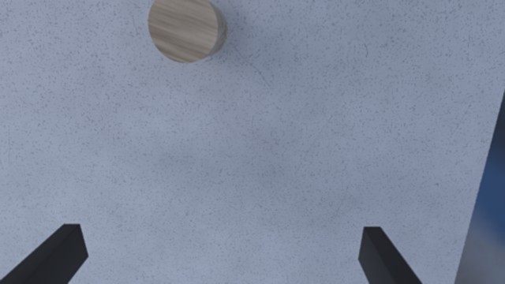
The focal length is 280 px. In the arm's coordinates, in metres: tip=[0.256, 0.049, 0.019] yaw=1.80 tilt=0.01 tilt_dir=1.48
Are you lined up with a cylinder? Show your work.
Cylinder: pixel (187, 29)
Where the gripper would land: (236, 147)
Offset right in the image ≈ -0.017 m
Offset up in the image ≈ 0.076 m
Image right, in the arm's axes = (cos(yaw), sin(yaw)) = (cos(1.80), sin(1.80)) = (-0.227, 0.974)
Image up, in the arm's axes = (-sin(yaw), cos(yaw)) = (-0.974, -0.227)
Move = offset right × image right + offset up × image up = -0.017 × (-0.227, 0.974) + 0.076 × (-0.974, -0.227) = (-0.070, -0.034) m
Target = tip + move = (0.256, 0.049) + (-0.070, -0.034) = (0.186, 0.015) m
Distance to move = √((-0.070)² + (-0.034)²) = 0.078 m
Lined up (within 0.02 m)? 0.078 ≥ 0.02, so no
